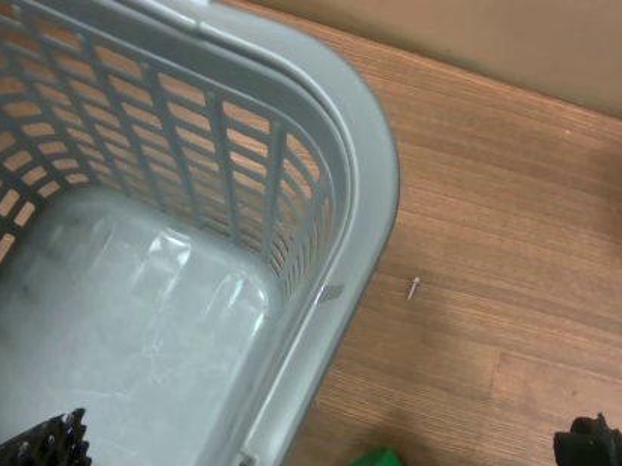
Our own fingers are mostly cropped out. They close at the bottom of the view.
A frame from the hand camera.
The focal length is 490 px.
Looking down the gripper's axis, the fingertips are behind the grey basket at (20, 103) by 273 mm.
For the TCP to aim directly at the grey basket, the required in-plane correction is 203 mm left and 31 mm up.
